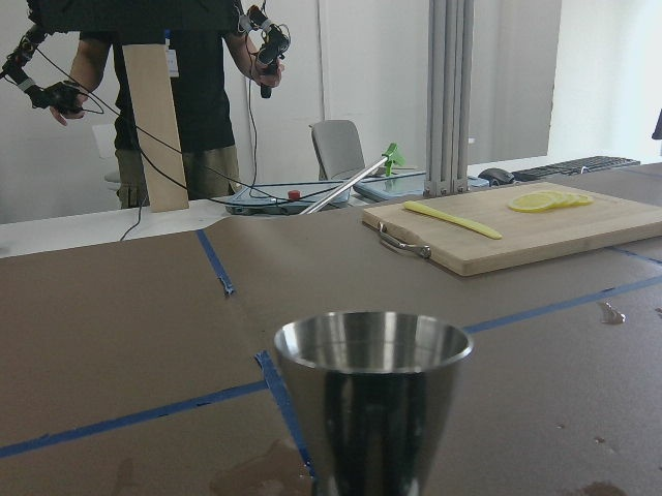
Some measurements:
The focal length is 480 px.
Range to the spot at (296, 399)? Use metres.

0.18 m

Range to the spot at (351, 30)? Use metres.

2.57 m

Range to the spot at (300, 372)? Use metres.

0.17 m

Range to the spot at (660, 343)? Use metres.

0.34 m

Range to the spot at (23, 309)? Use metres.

0.45 m

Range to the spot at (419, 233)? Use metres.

0.55 m

